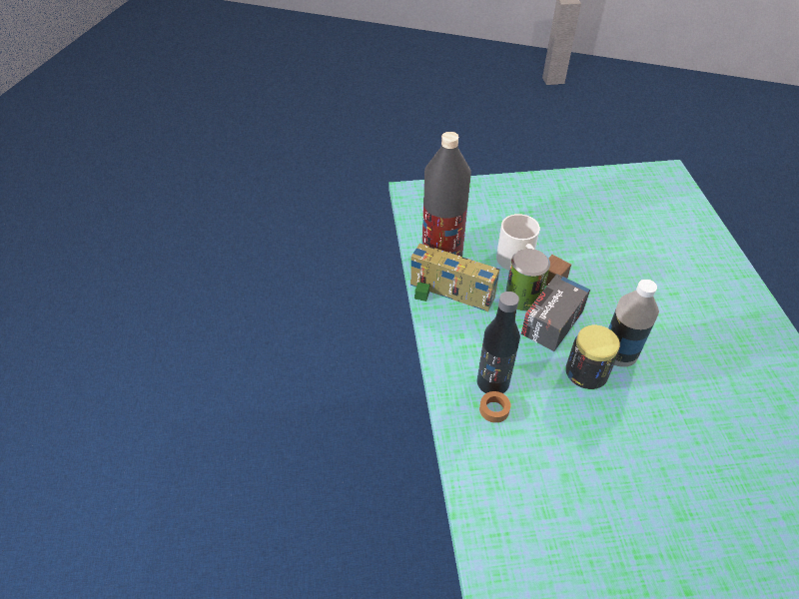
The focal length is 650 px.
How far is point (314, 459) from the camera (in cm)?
193.4
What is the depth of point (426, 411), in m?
2.044
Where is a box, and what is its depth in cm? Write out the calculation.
Position in the image: (554, 311)
Endpoints: (534, 340), (575, 282)
Apparent span = √((575 - 534)² + (340 - 282)²) = 71 px
Physical span ≈ 14.0 cm
Distance = focal length × physical span / apparent span = 650 × 14.0 / 71 = 128.2 cm
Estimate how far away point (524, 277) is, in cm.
122.4
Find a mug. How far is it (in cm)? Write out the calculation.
Position in the image: (518, 231)
Endpoints: (499, 239), (535, 246)
Apparent span = √((535 - 499)² + (246 - 239)²) = 37 px
Physical span ≈ 7.5 cm
Distance = focal length × physical span / apparent span = 650 × 7.5 / 37 = 131.8 cm
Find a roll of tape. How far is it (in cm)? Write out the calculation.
Position in the image: (492, 414)
Endpoints: (494, 391), (494, 422)
Apparent span = 422 - 391 = 31 px
Physical span ≈ 5.7 cm
Distance = focal length × physical span / apparent span = 650 × 5.7 / 31 = 119.5 cm
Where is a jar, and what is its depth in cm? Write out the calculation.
Position in the image: (592, 356)
Endpoints: (582, 387), (602, 327)
Apparent span = √((602 - 582)² + (387 - 327)²) = 63 px
Physical span ≈ 11.6 cm
Distance = focal length × physical span / apparent span = 650 × 11.6 / 63 = 119.7 cm
